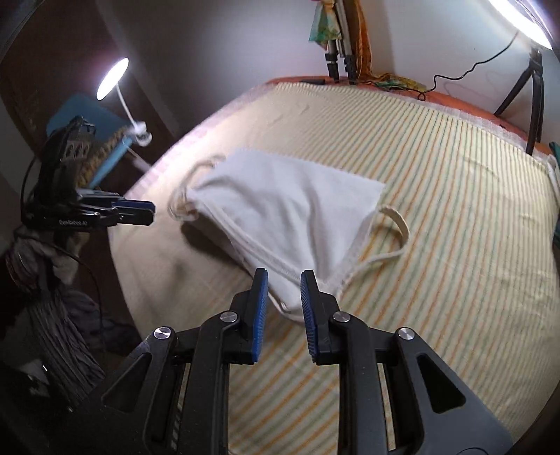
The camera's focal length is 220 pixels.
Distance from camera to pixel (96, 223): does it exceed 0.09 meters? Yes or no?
Yes.
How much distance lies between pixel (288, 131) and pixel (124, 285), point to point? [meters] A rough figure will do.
0.35 meters.
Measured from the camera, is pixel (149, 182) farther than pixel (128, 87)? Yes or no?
No.
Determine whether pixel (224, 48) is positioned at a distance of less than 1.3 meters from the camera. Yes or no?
Yes.
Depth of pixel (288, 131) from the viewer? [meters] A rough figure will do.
0.33 meters.
